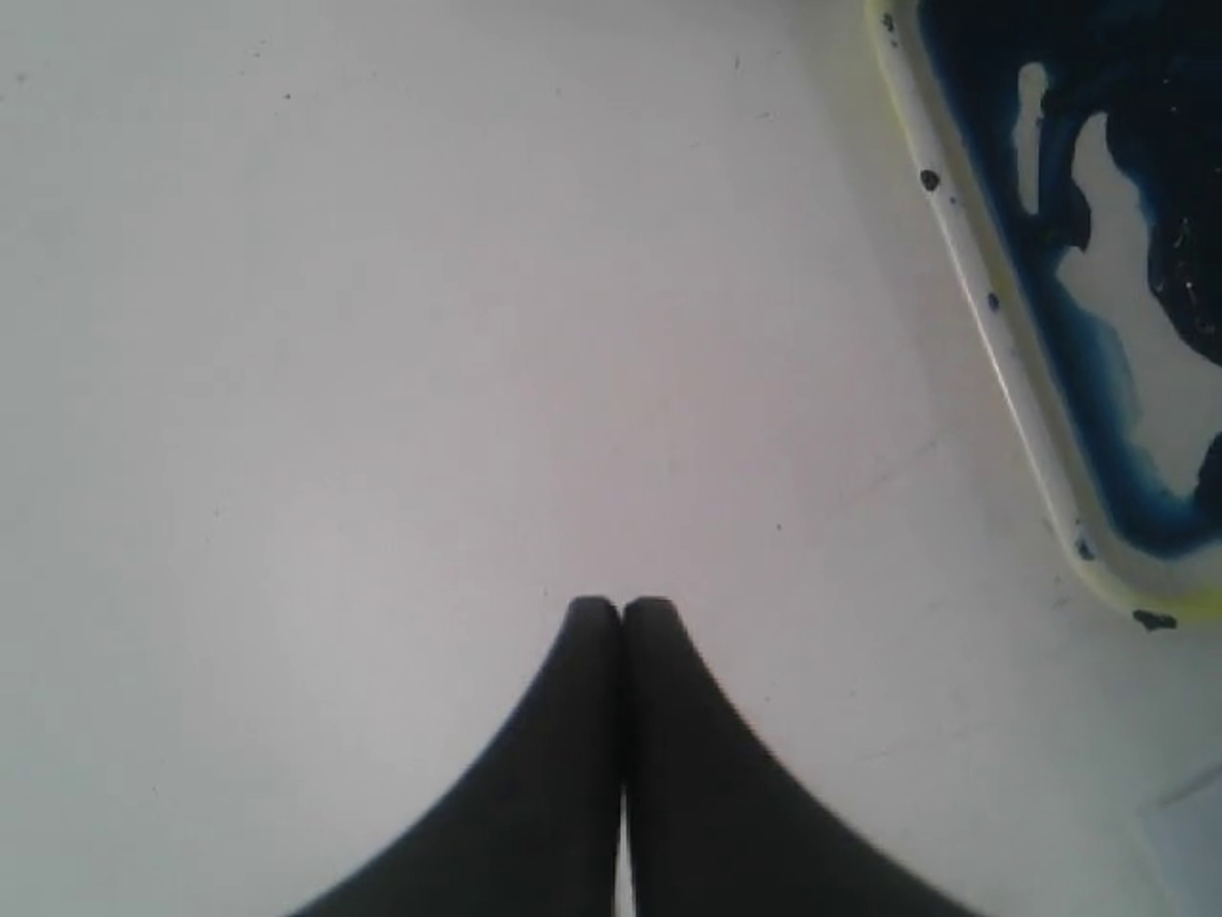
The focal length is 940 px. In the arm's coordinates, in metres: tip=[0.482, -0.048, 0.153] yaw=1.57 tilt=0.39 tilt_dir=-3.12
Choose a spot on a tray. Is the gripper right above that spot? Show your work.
Tray: at (1075, 247)
Where the gripper would land: (620, 551)
Error right in the picture ~ 0.118 m
Error up in the picture ~ 0.080 m
Picture right, in the arm's axes = (cos(yaw), sin(yaw)) = (cos(1.57), sin(1.57)) = (0.001, 1.000)
Picture up, in the arm's axes = (-sin(yaw), cos(yaw)) = (-1.000, 0.001)
Move = error right * picture right + error up * picture up = 0.118 * (0.001, 1.000) + 0.080 * (-1.000, 0.001) = (-0.080, 0.118) m
Goal = tip + move = (0.482, -0.048) + (-0.080, 0.118) = (0.402, 0.070) m
Distance to move = sqrt((-0.080)**2 + 0.118**2) = 0.143 m
Lined up (within 0.02 m)? 0.143 >= 0.02, so no
